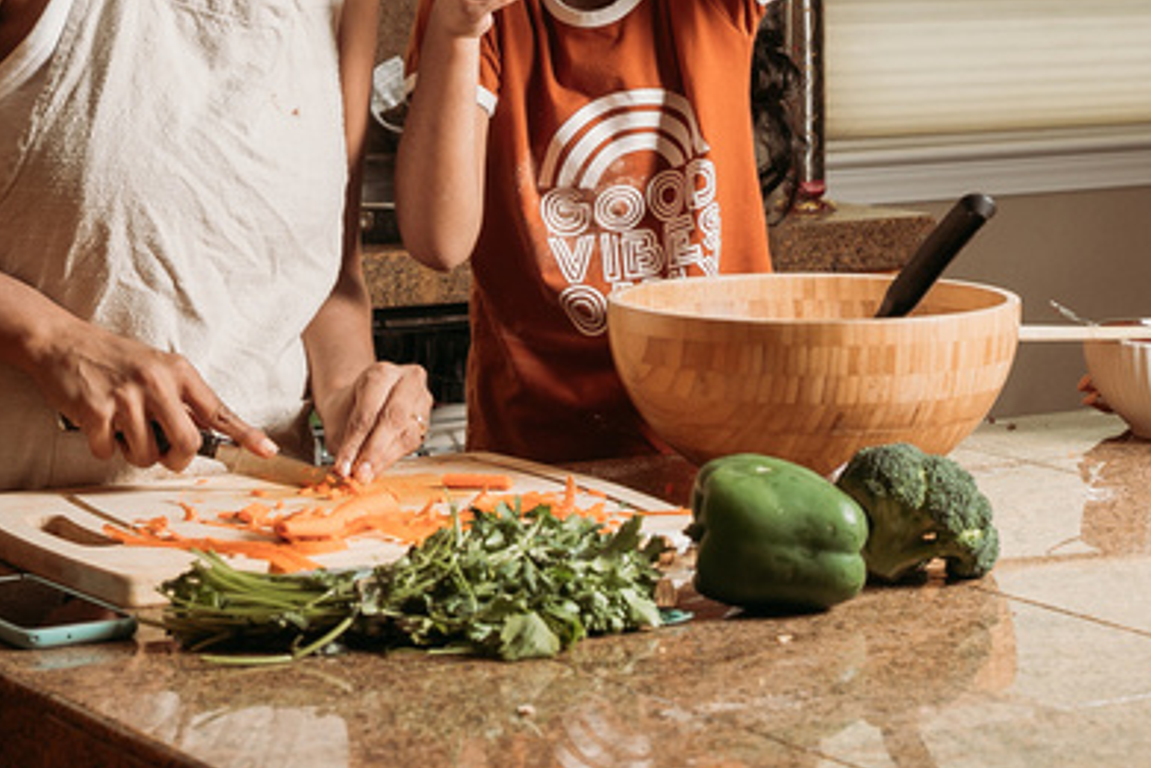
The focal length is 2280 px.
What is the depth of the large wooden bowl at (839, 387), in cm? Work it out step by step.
Edges: (614, 364), (1013, 364)
Physical size: about 25.0 cm
Apparent size = 1013 - 614 = 399 px
Depth = focal length * physical size / apparent size = 2280 * 25.0 / 399 = 142.9 cm
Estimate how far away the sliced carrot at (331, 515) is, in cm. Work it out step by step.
Edges: (277, 537), (397, 499)
Physical size: about 7.1 cm
Apparent size = sqrt((397 - 277)^2 + (537 - 499)^2) = 126 px
Depth = focal length * physical size / apparent size = 2280 * 7.1 / 126 = 128.5 cm
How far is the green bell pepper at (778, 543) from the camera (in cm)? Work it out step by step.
Edges: (689, 533), (868, 533)
Physical size: about 9.5 cm
Apparent size = 868 - 689 = 179 px
Depth = focal length * physical size / apparent size = 2280 * 9.5 / 179 = 121.0 cm
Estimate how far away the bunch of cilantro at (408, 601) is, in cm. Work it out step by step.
Edges: (167, 582), (658, 579)
Physical size: about 24.5 cm
Apparent size = sqrt((658 - 167)^2 + (582 - 579)^2) = 491 px
Depth = focal length * physical size / apparent size = 2280 * 24.5 / 491 = 113.8 cm
